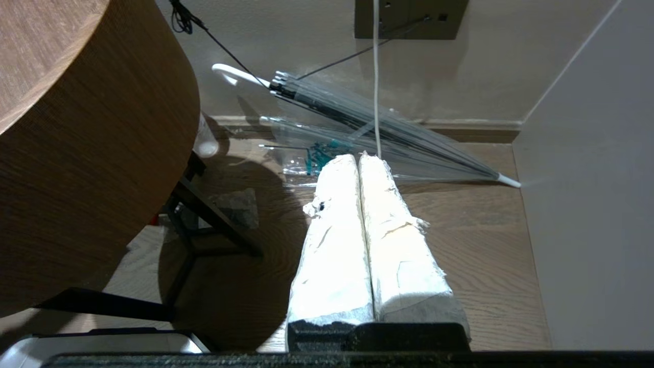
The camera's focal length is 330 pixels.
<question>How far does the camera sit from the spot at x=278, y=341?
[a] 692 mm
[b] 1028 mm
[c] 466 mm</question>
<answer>a</answer>
